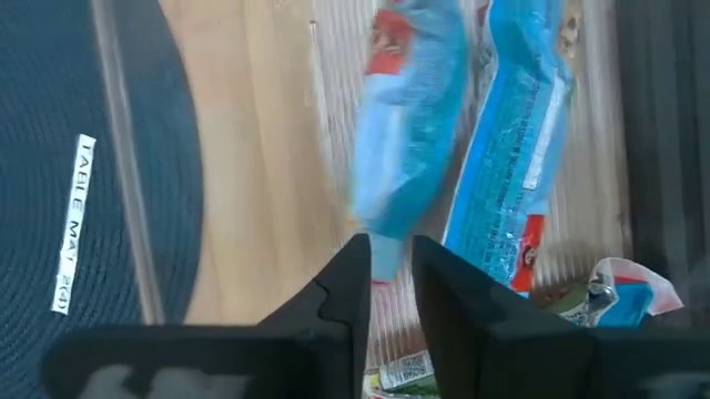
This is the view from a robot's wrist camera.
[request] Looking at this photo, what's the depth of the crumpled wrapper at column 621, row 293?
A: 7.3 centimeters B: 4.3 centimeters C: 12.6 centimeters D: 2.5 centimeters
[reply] C
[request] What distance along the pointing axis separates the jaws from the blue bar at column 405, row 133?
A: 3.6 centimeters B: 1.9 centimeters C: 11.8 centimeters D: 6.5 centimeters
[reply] A
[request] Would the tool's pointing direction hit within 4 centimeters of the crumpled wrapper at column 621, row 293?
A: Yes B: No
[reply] B
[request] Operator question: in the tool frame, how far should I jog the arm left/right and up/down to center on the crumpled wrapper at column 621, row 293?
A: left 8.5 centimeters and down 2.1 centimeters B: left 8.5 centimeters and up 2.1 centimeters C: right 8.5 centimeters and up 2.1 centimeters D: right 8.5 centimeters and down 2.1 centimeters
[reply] D
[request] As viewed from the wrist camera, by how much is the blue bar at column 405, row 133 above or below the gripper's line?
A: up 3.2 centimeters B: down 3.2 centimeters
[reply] A
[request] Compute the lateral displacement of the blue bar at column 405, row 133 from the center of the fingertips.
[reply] Right 0.8 centimeters.
